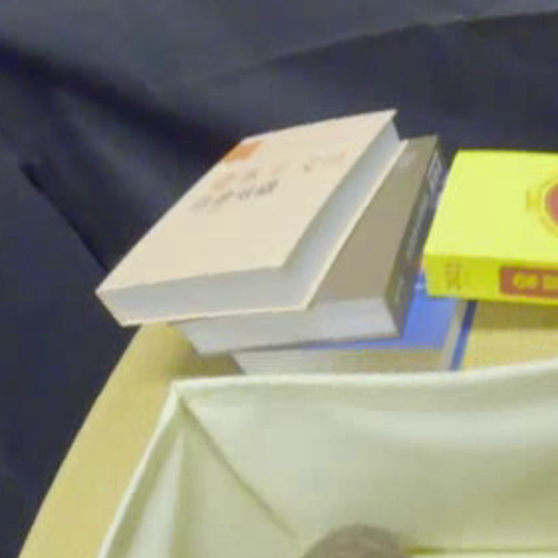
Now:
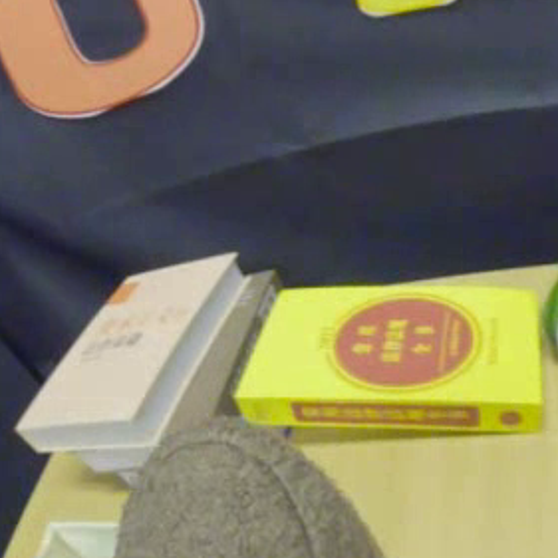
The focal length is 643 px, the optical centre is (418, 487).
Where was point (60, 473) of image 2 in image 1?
[147, 359]
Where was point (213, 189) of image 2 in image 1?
[351, 57]
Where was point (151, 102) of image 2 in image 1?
out of view
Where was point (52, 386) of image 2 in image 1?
[152, 241]
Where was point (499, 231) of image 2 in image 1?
out of view
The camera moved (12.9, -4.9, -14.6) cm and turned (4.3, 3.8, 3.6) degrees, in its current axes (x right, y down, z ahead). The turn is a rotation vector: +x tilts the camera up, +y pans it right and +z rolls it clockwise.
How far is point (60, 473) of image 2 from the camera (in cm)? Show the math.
Same point in image 1: (147, 359)
Lens distortion: too large to triangulate
Depth ≈ 64.2 cm
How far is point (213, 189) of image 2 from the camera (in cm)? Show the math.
Same point in image 1: (351, 57)
Lens distortion: too large to triangulate
Depth ≈ 71.6 cm
